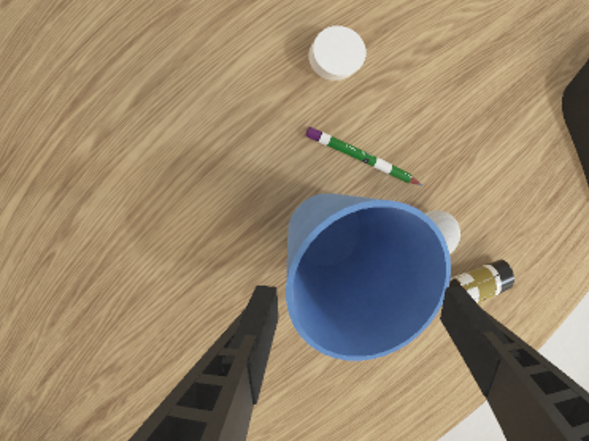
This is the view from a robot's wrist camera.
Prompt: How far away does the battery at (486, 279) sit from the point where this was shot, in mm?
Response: 261 mm

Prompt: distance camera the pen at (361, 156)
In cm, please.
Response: 24.1 cm

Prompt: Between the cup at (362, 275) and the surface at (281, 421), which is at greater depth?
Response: the surface at (281, 421)

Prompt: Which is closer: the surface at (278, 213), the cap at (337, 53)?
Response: the cap at (337, 53)

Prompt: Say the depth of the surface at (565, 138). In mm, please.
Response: 272 mm

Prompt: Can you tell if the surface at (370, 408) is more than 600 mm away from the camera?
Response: no

